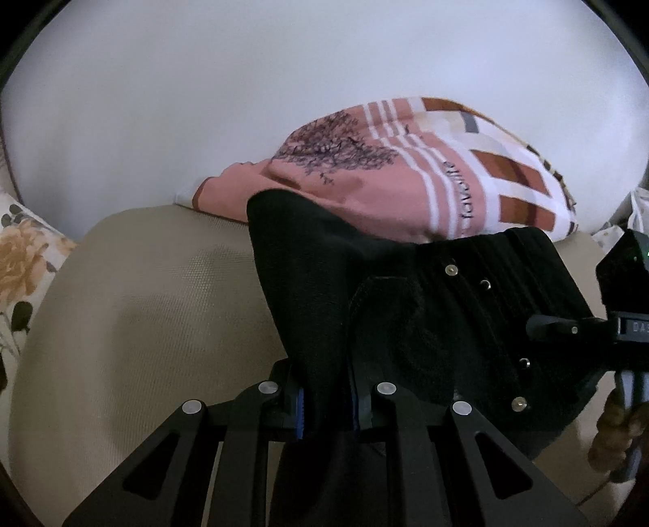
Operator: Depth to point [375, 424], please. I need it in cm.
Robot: 6.6 cm or so.
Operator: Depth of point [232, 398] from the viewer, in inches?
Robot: The camera is 5.9 in from point [232, 398].
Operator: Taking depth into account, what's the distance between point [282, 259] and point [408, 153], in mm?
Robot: Around 228 mm.
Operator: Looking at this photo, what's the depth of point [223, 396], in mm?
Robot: It's about 150 mm away.
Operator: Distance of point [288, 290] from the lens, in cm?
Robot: The camera is 9.8 cm from point [288, 290].
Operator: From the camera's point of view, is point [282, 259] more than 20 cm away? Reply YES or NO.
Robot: NO
